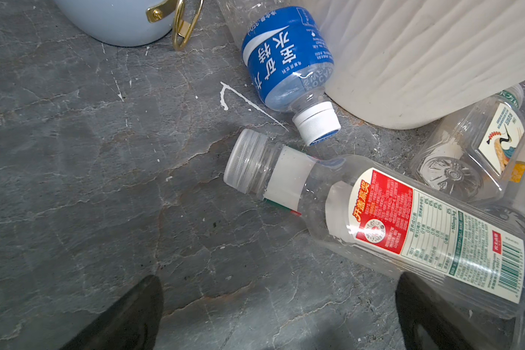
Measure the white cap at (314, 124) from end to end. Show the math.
Physical size ≈ 2.9 cm
Opposite edges: (299, 132), (335, 114)
Apparent size = sqrt((335 - 299)^2 + (132 - 114)^2) = 40 px
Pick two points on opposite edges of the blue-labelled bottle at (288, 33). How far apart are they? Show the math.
Physical size ≈ 5.8 cm
Opposite edges: (242, 56), (314, 21)
Apparent size = sqrt((314 - 242)^2 + (56 - 21)^2) = 80 px
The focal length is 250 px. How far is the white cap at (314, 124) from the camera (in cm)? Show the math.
Distance from the camera = focal length * physical size / apparent size = 250 * 2.9 / 40 = 18.1 cm
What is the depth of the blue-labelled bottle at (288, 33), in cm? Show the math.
Distance from the camera = focal length * physical size / apparent size = 250 * 5.8 / 80 = 18.1 cm
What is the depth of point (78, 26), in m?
0.181
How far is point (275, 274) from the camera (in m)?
0.180
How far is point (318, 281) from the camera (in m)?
0.188
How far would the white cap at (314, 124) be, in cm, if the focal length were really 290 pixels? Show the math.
Distance from the camera = focal length * physical size / apparent size = 290 * 2.9 / 40 = 21.0 cm
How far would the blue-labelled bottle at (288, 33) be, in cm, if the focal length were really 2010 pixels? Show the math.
Distance from the camera = focal length * physical size / apparent size = 2010 * 5.8 / 80 = 145.7 cm
